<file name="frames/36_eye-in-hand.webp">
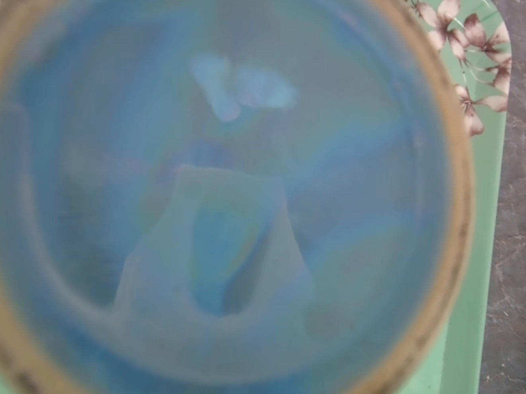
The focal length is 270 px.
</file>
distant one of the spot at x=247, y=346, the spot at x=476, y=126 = spot at x=476, y=126
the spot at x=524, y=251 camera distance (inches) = 8.0
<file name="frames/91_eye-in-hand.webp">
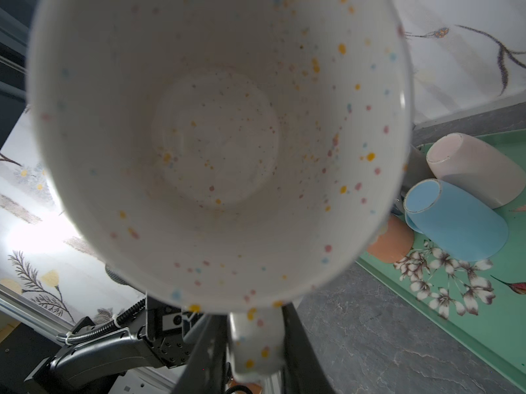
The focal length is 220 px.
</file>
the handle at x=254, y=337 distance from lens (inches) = 3.0
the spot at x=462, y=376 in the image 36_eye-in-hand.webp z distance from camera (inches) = 6.5
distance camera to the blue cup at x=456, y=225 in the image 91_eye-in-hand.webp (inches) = 12.0
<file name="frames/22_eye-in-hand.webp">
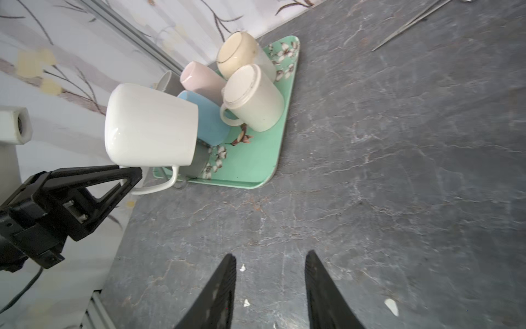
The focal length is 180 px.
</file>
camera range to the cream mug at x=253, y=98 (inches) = 11.4
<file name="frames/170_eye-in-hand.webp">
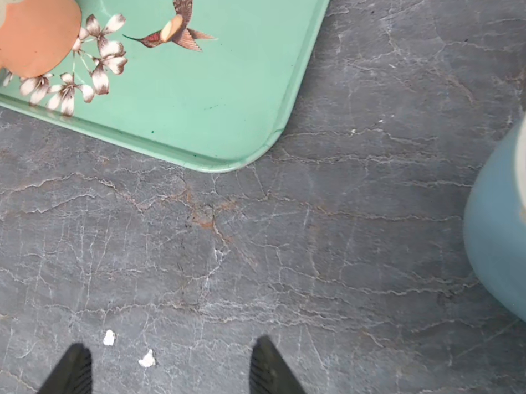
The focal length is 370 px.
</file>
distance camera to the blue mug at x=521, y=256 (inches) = 5.3
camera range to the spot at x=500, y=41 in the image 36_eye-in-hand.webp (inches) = 7.6
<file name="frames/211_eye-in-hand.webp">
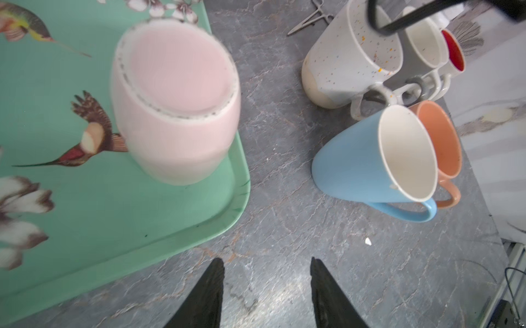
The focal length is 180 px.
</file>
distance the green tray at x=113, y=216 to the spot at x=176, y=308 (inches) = 3.4
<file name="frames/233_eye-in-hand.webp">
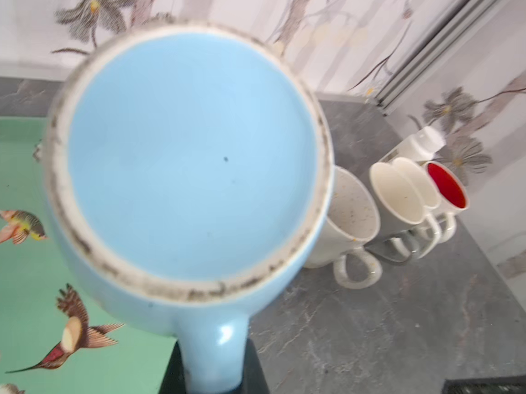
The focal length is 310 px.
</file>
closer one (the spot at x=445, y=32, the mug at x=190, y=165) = mug at x=190, y=165
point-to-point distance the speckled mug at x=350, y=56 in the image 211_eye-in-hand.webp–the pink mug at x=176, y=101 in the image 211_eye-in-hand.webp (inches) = 7.0
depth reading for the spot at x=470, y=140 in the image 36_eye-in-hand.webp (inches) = 7.7
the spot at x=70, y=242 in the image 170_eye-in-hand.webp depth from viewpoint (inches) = 10.1
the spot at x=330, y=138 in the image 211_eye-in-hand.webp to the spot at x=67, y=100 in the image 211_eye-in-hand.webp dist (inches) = 11.0
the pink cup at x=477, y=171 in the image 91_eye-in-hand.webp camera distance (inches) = 12.9
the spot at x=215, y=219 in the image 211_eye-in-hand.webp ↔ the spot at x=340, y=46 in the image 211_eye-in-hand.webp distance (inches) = 8.1
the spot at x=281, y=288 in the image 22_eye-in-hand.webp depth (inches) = 9.4
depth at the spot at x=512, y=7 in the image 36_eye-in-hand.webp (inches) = 8.9
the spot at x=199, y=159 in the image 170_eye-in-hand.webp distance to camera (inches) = 9.8
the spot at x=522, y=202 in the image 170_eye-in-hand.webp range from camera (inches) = 4.9
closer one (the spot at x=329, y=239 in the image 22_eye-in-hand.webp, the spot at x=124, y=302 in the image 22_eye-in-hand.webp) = spot at x=329, y=239 in the image 22_eye-in-hand.webp
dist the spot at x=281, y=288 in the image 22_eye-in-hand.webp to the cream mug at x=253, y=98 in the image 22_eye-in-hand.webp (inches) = 9.9
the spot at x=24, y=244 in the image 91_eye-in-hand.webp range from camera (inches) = 24.1
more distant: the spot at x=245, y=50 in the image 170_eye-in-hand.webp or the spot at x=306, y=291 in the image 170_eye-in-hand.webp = spot at x=245, y=50 in the image 170_eye-in-hand.webp
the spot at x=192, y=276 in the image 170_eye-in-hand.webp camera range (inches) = 9.4
